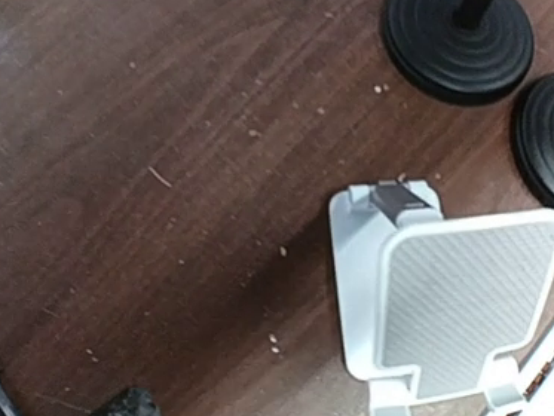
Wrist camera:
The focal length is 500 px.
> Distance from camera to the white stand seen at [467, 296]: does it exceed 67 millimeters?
Yes.
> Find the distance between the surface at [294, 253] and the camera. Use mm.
It's about 292 millimeters away.
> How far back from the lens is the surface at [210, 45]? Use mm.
Roughly 325 millimeters.
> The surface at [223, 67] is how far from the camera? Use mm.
I'd estimate 321 millimeters.
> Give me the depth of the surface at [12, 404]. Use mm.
It's about 273 millimeters away.
